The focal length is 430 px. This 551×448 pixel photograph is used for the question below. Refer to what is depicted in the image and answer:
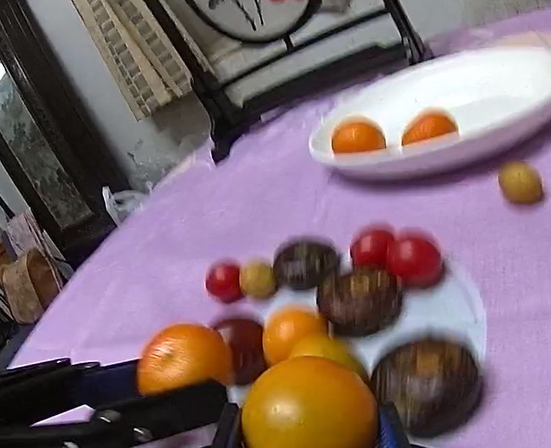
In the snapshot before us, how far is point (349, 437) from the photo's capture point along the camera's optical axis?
0.097m

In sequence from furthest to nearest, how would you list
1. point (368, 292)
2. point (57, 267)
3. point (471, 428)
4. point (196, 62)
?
1. point (57, 267)
2. point (196, 62)
3. point (368, 292)
4. point (471, 428)

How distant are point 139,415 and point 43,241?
6.639ft

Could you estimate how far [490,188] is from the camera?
0.254 m

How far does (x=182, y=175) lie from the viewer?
69.1 cm

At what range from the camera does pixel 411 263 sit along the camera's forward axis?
20.7 cm

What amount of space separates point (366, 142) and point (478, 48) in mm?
302

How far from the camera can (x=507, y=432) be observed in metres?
0.122

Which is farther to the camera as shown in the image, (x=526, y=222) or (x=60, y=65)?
(x=60, y=65)

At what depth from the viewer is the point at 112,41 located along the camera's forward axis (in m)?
1.202

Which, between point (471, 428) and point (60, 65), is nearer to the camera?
point (471, 428)

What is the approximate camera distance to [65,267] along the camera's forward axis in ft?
6.458

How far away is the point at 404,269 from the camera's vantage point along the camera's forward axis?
0.209 m

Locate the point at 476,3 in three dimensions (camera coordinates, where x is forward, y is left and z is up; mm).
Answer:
(958, -503, 612)

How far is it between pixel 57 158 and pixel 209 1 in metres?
1.227

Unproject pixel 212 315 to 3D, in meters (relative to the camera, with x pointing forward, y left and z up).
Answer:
(0.303, 0.046, -0.064)

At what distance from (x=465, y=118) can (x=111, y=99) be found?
61.23 inches

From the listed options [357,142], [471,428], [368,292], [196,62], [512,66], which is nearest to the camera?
[471,428]

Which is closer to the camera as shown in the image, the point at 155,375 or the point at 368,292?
the point at 155,375

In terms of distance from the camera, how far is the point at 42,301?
1.757 m

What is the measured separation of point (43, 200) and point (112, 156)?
0.433 meters

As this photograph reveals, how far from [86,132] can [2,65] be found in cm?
50.2

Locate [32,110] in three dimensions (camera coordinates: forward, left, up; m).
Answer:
(1.501, 0.968, 0.491)
